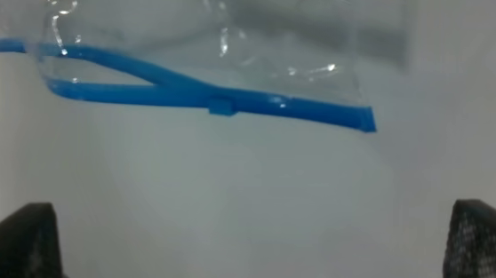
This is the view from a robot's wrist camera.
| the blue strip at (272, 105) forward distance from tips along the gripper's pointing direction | 0.113 m |
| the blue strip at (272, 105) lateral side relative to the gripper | Right |
